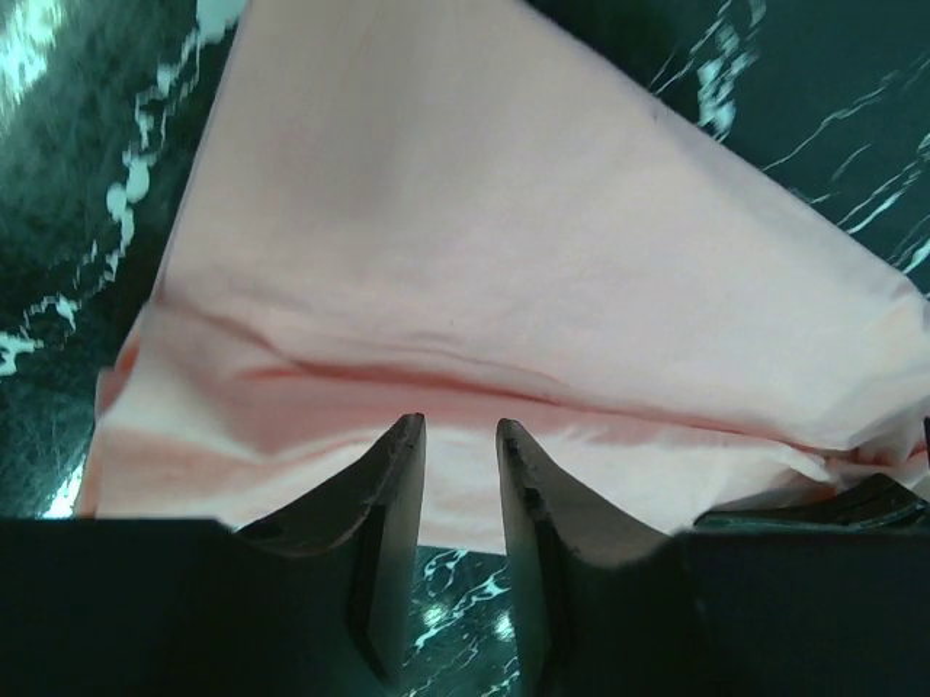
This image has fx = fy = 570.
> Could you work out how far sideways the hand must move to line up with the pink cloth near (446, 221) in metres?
left 0.005
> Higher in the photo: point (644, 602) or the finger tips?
the finger tips
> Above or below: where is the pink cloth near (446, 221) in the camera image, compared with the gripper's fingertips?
above
